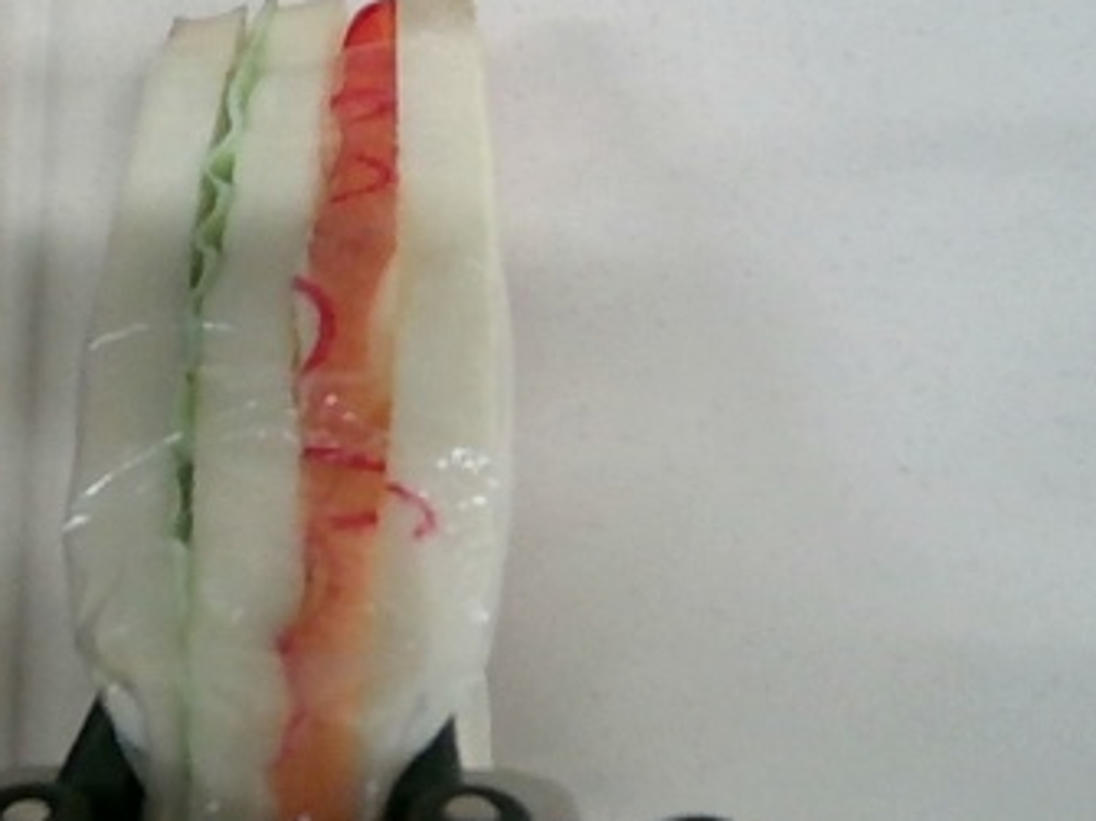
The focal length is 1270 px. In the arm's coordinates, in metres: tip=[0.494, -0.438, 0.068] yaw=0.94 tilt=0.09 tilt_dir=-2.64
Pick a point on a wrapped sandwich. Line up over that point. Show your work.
Wrapped sandwich: pixel (309, 322)
Going straight down, the gripper lands at: (287, 710)
Offset right in the image ≈ 0.006 m
Offset up in the image ≈ 0.053 m
Image right, in the arm's axes = (cos(yaw), sin(yaw)) = (cos(0.94), sin(0.94)) = (0.590, 0.808)
Image up, in the arm's axes = (-sin(yaw), cos(yaw)) = (-0.808, 0.590)
Move = offset right × image right + offset up × image up = 0.006 × (0.590, 0.808) + 0.053 × (-0.808, 0.590) = (-0.039, 0.036) m
Goal = tip + move = (0.494, -0.438) + (-0.039, 0.036) = (0.455, -0.402) m
Length of the move = √((-0.039)² + 0.036²) = 0.053 m
Lined up already (within 0.02 m)? 0.053 ≥ 0.02, so no
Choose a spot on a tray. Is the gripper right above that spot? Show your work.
Tray: pixel (898, 158)
Going straight down, the gripper lands at: (287, 710)
Offset right in the image ≈ 0.092 m
Offset up in the image ≈ 0.070 m
Image right, in the arm's axes = (cos(yaw), sin(yaw)) = (cos(0.94), sin(0.94)) = (0.590, 0.808)
Image up, in the arm's axes = (-sin(yaw), cos(yaw)) = (-0.808, 0.590)
Move = offset right × image right + offset up × image up = 0.092 × (0.590, 0.808) + 0.070 × (-0.808, 0.590) = (-0.002, 0.116) m
Goal = tip + move = (0.494, -0.438) + (-0.002, 0.116) = (0.492, -0.322) m
Length of the move = √((-0.002)² + 0.116²) = 0.116 m
Lined up (within 0.02 m)? 0.116 ≥ 0.02, so no
